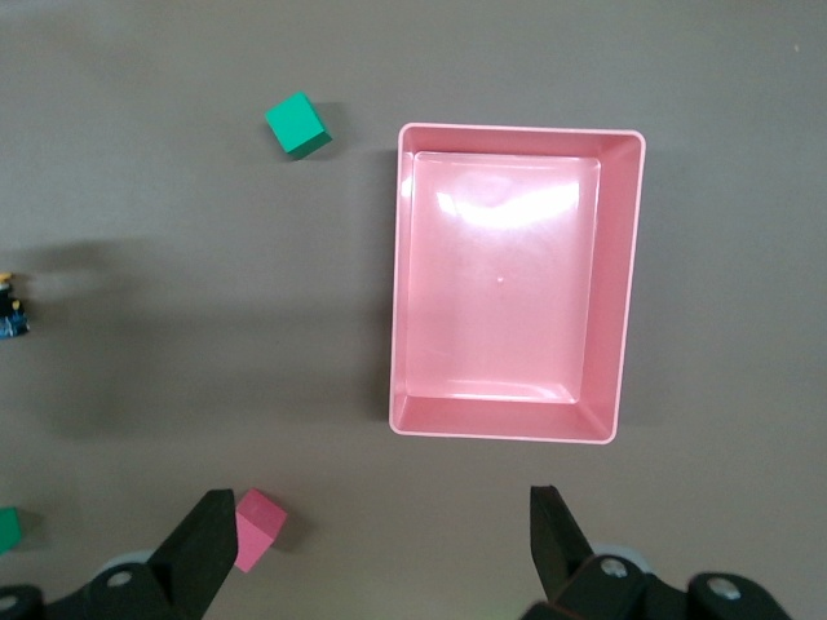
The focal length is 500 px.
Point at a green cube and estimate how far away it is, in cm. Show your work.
Location: (293, 122)
Opposite edges: (278, 138), (317, 115)
Size in pixels = √((317 - 278)² + (138 - 115)²) = 45 px
Actual size ≈ 4.9 cm
Distance = focal length · actual size / size in pixels = 500 · 4.9 / 45 = 54.4 cm
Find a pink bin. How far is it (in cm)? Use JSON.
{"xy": [518, 216], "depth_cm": 59.2}
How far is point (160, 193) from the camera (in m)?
0.603
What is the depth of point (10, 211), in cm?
61.2
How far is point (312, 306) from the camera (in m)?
0.618
